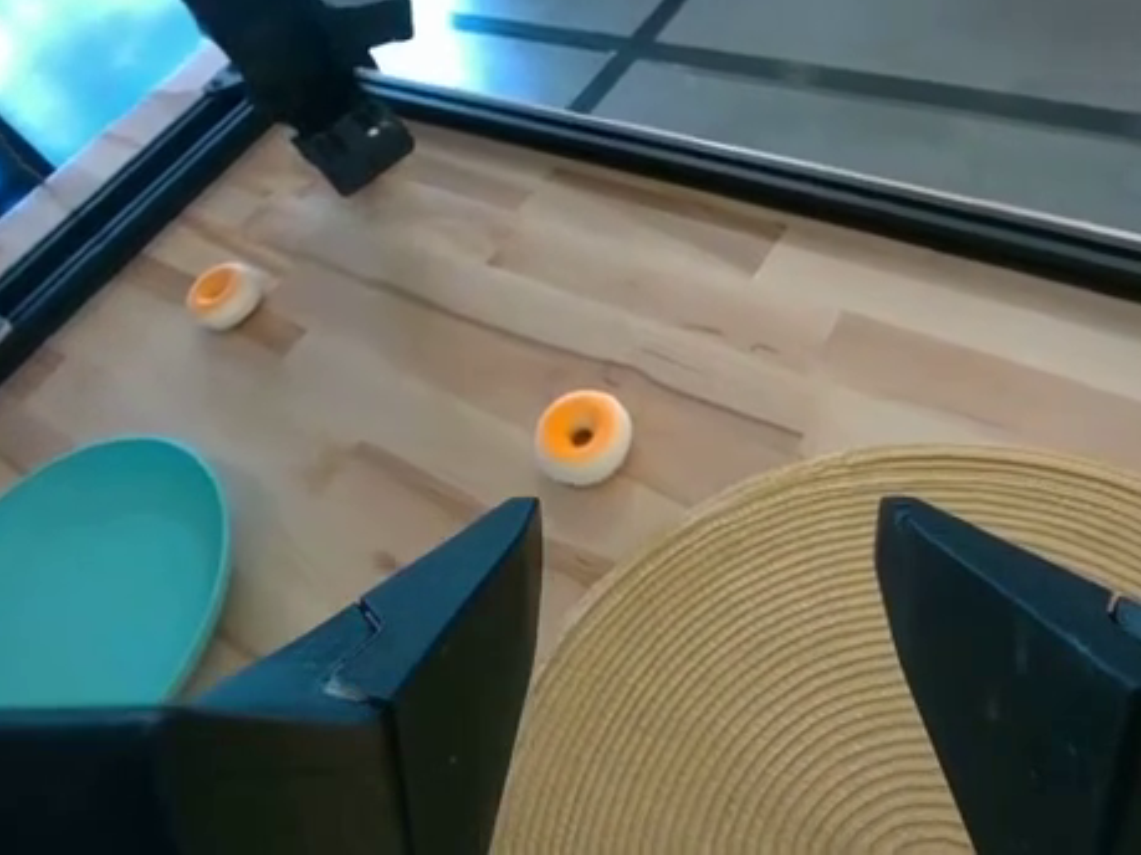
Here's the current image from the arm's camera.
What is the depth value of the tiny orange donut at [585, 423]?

Estimated at 39.5 centimetres.

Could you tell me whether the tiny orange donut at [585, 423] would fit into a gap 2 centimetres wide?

no

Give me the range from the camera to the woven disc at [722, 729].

Depth: 31.6 centimetres.

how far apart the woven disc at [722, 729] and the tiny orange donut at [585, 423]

roughly 15.4 centimetres

